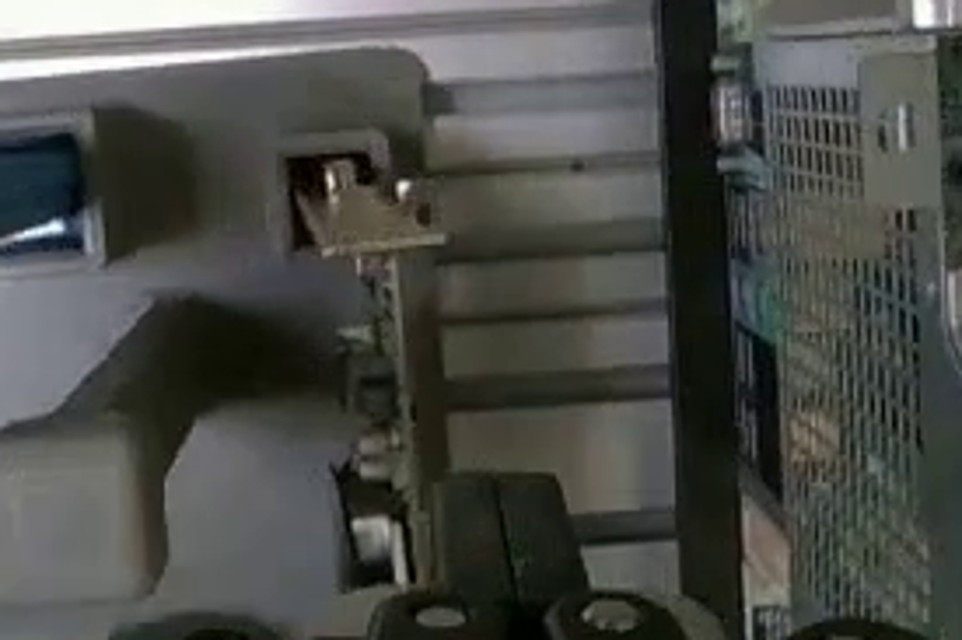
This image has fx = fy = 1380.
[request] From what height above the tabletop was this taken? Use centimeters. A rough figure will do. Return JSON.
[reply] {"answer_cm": 36}
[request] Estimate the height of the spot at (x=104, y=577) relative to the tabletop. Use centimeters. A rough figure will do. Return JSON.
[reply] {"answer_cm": 14}
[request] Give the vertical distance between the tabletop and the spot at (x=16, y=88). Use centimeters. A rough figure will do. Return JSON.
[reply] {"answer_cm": 0}
